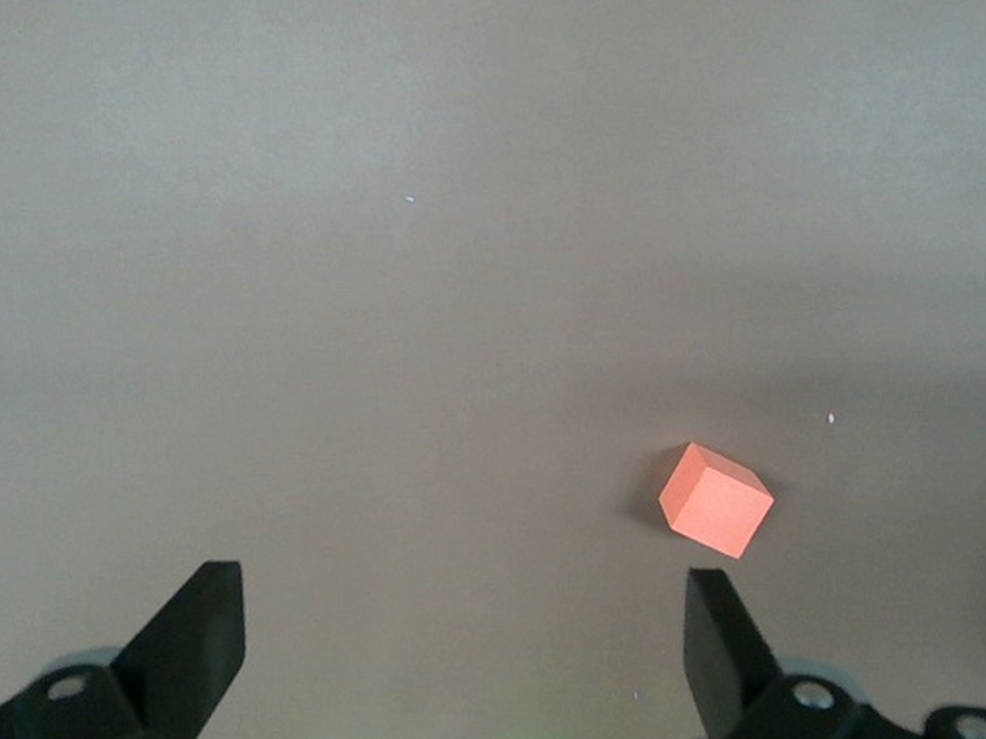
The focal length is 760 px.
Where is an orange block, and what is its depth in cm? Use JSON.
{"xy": [715, 503], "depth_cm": 60.4}
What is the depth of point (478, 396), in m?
0.64
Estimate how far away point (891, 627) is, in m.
0.68
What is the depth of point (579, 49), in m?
0.59
